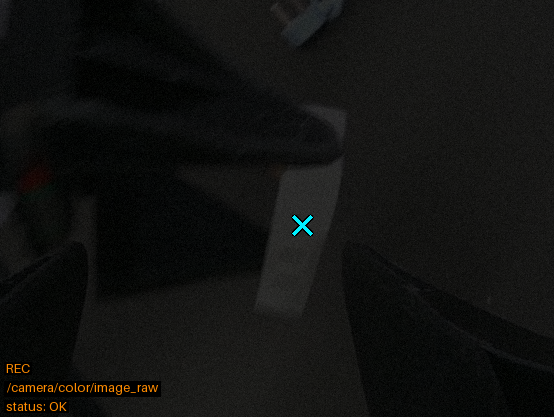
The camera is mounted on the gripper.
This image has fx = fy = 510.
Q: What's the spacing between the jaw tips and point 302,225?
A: 0.029m
